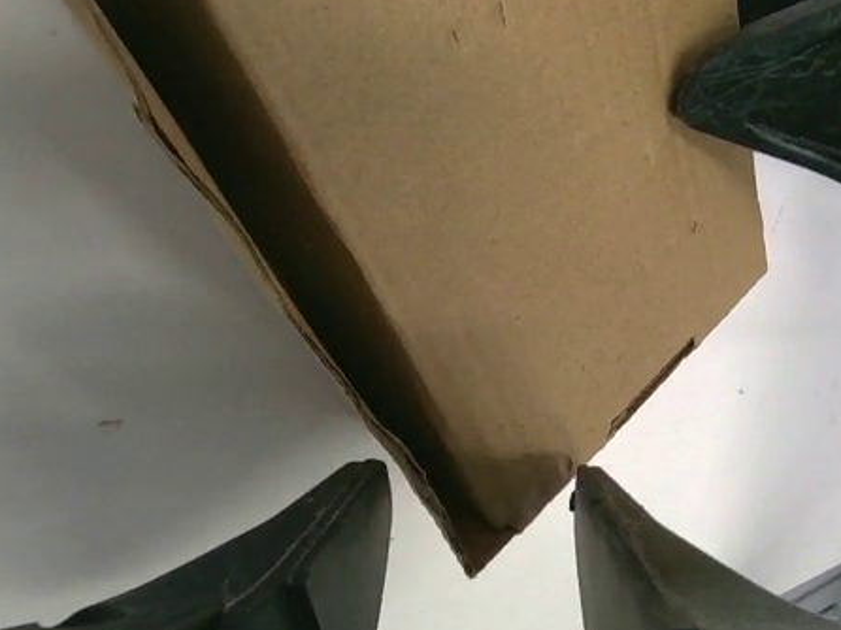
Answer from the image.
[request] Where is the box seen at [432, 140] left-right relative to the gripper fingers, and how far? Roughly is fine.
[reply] Laterally, the box lies away from the gripper tips by 5 mm left.
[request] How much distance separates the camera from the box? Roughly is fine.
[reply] Relative to the camera, the box sits at a depth of 101 mm.
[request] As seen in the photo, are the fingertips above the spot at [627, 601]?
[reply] Yes.
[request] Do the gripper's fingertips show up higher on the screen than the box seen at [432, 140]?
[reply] No.
